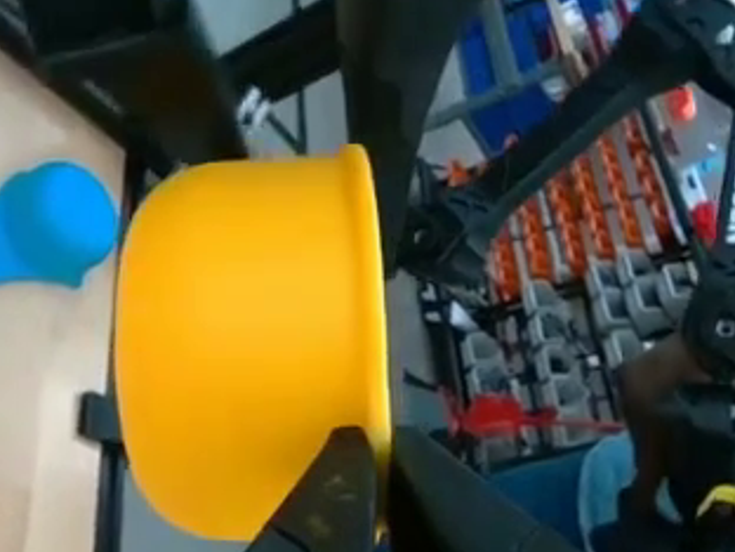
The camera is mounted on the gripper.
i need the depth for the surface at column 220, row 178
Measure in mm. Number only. 132
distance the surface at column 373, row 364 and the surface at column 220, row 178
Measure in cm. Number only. 4.5
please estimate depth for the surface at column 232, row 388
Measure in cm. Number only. 11.6
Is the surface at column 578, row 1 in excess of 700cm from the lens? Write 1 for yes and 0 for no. 0
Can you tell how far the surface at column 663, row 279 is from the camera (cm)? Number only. 328.4
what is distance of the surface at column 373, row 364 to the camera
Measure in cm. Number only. 11.2
